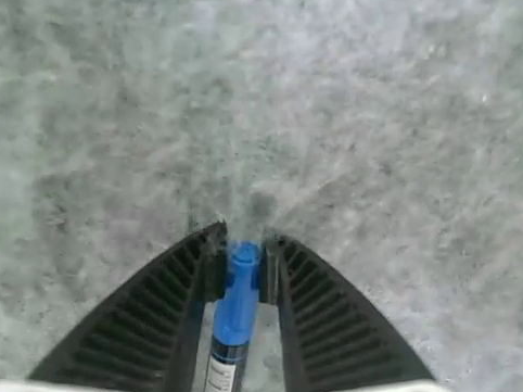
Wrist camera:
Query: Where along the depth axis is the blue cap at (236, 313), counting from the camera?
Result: ~12.7 cm
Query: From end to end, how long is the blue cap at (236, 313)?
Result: ~2.7 cm
